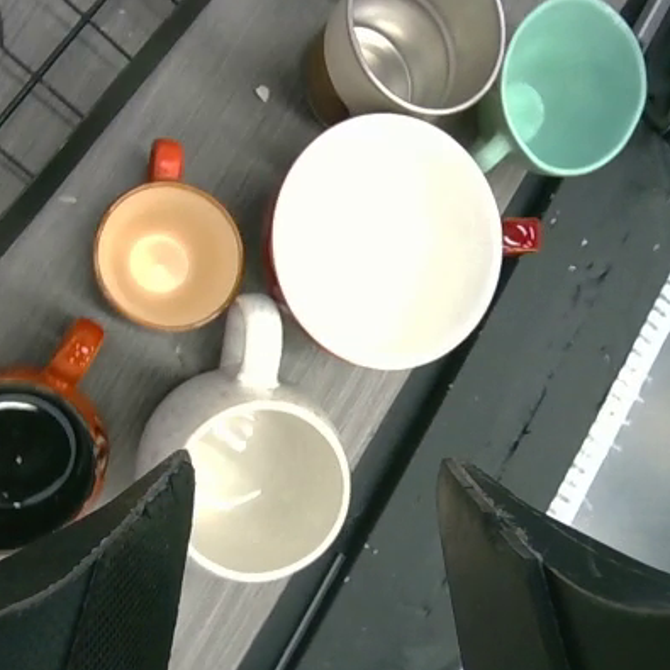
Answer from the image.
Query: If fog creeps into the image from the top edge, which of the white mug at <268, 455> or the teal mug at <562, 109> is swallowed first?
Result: the teal mug
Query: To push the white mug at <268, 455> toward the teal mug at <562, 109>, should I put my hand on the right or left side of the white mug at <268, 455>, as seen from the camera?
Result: left
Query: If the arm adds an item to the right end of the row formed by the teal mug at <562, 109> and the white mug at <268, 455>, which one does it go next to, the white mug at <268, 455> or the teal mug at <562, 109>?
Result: the teal mug
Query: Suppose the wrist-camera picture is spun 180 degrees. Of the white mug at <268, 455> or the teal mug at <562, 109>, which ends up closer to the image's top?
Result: the white mug
